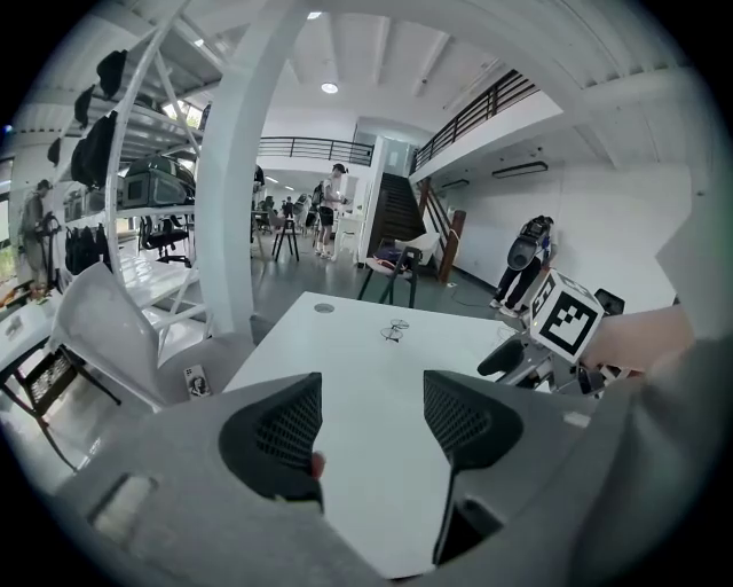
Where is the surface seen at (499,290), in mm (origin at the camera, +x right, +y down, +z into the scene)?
(1983, 41, 2282)

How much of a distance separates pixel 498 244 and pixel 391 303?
3.028 m

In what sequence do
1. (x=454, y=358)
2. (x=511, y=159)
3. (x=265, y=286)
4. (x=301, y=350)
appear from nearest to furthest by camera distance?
1. (x=301, y=350)
2. (x=454, y=358)
3. (x=265, y=286)
4. (x=511, y=159)

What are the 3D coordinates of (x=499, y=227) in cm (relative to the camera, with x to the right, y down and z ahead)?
(275.0, -128.2, 305.3)

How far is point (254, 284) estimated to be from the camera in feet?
5.276

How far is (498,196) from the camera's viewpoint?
302.8 centimetres

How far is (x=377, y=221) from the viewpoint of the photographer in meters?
2.581

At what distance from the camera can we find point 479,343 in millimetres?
452

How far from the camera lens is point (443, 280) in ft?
9.776

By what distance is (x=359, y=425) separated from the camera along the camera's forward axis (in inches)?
8.06

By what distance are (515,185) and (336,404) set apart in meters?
4.361

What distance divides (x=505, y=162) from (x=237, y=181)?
4.094 meters

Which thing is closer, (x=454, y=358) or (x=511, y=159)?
(x=454, y=358)

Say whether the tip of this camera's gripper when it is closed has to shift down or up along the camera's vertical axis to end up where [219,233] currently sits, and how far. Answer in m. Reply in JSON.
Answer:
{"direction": "up", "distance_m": 0.321}

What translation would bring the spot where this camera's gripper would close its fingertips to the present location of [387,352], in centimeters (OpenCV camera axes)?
(3.1, 8.9, 25.6)

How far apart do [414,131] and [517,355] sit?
8.007 m

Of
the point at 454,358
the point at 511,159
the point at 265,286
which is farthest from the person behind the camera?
the point at 511,159

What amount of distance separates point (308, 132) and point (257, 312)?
6937 millimetres

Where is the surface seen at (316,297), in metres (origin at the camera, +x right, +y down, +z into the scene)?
(-0.174, 0.031, 0.548)

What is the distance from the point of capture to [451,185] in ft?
12.817

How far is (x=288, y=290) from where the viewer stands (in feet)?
5.392

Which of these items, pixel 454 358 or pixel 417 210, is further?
pixel 417 210

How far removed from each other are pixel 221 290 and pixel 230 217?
0.394m

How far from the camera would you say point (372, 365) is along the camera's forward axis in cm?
32.4

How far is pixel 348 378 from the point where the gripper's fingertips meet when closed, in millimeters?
208

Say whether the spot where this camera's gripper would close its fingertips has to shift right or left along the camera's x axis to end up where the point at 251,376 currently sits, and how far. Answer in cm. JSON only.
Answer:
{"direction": "left", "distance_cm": 20.5}
